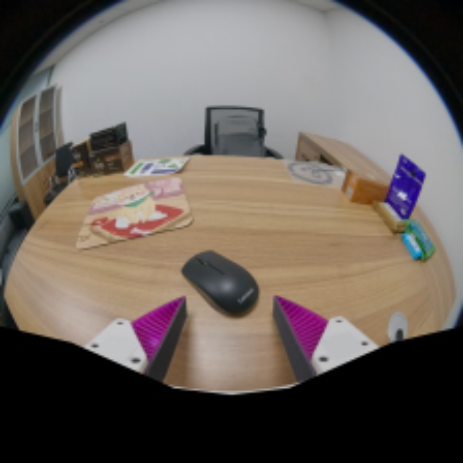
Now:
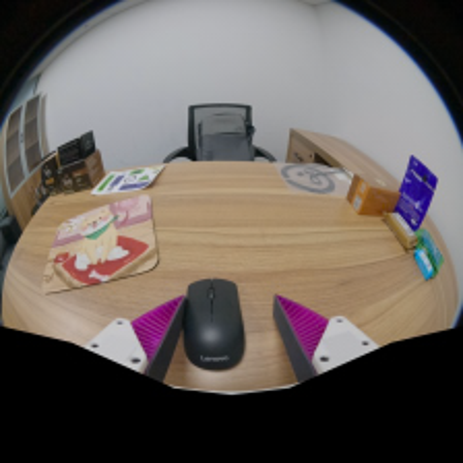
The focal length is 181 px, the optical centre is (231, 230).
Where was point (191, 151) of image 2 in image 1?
[207, 149]
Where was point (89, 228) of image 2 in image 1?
[127, 200]
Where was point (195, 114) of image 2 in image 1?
[211, 115]
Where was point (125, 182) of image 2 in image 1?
[155, 168]
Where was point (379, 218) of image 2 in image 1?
[369, 205]
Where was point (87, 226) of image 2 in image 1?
[125, 198]
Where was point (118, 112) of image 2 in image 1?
[136, 109]
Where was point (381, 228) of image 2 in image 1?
[371, 213]
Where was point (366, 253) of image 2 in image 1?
[355, 228]
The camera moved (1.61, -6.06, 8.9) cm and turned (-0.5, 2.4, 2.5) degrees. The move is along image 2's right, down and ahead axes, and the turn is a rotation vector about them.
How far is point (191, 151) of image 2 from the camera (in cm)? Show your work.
In image 1: (207, 149)
Lens distortion: too large to triangulate
Estimated depth ≈ 108.5 cm
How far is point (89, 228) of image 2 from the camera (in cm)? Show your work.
In image 1: (127, 200)
Lens distortion: too large to triangulate
Estimated depth ≈ 27.7 cm
